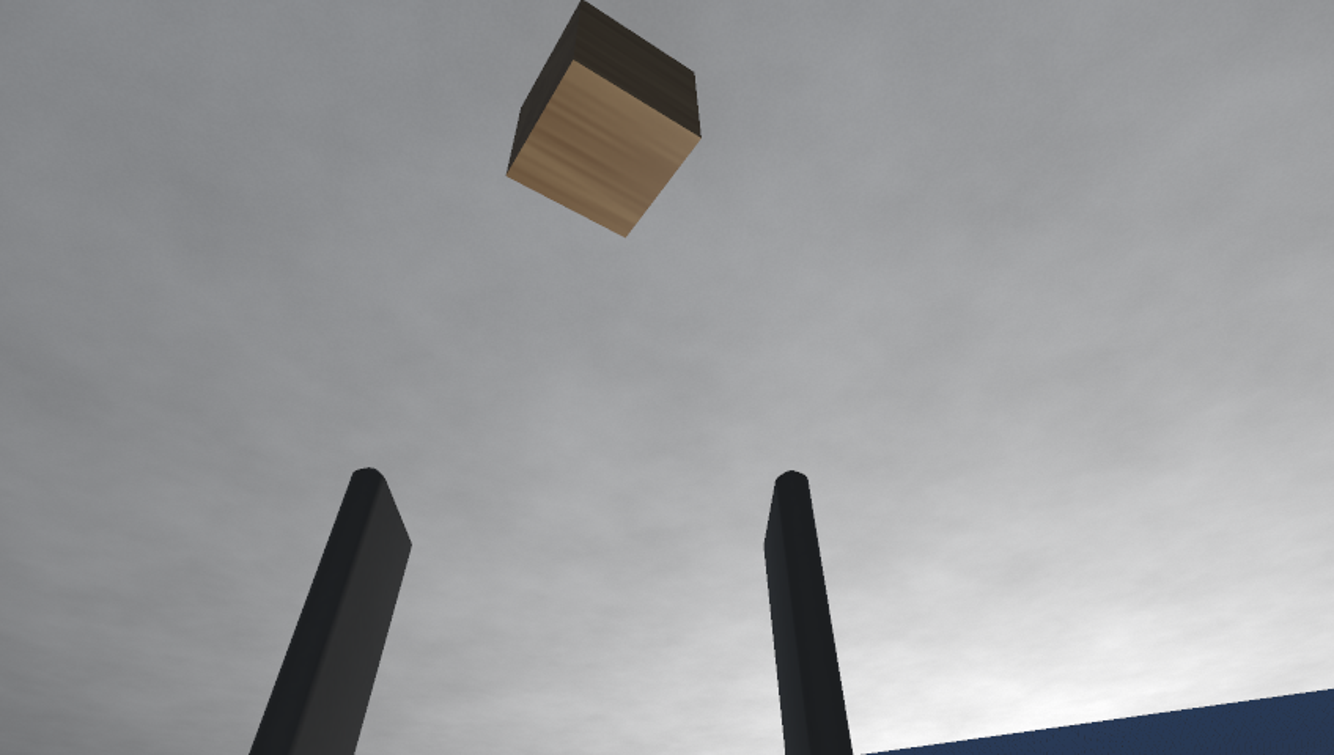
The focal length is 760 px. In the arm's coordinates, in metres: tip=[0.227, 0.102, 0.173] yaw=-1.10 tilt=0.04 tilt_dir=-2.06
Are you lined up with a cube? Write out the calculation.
Cube: pixel (604, 121)
Where the gripper would land: (607, 135)
Error right in the picture: about 0.000 m
Error up in the picture: about 0.004 m
Picture right, in the arm's axes = (cos(yaw), sin(yaw)) = (cos(-1.10), sin(-1.10)) = (0.454, -0.891)
Picture up, in the arm's axes = (-sin(yaw), cos(yaw)) = (0.891, 0.454)
Move = error right * picture right + error up * picture up = 0.000 * (0.454, -0.891) + 0.004 * (0.891, 0.454) = (0.004, 0.002) m
Target = tip + move = (0.227, 0.102) + (0.004, 0.002) = (0.231, 0.104) m
Distance to move = sqrt(0.004^2 + 0.002^2) = 0.004 m
Lined up (within 0.02 m)? 0.004 < 0.02, so yes
